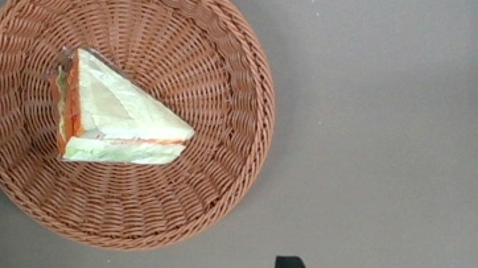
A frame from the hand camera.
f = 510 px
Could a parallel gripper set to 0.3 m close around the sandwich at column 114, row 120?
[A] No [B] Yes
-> B
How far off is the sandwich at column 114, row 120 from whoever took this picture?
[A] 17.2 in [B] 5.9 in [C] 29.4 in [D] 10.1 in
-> A
